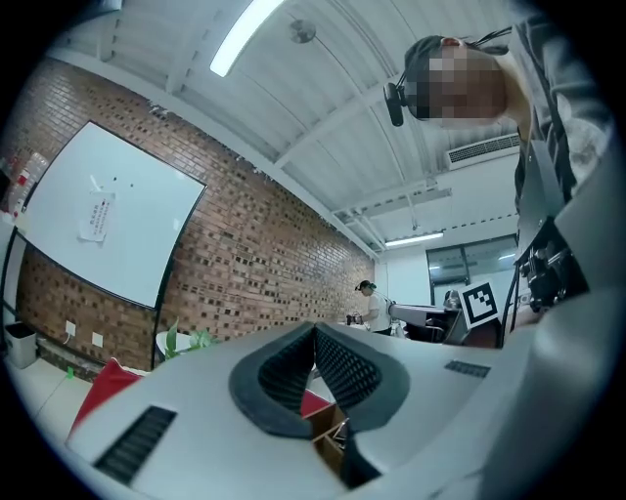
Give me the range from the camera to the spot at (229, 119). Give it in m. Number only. 1.6
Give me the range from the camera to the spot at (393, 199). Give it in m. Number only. 2.9
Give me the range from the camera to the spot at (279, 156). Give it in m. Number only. 2.2
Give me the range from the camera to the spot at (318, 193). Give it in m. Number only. 3.0
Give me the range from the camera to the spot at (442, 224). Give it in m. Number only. 3.2
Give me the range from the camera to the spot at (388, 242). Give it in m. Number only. 3.7
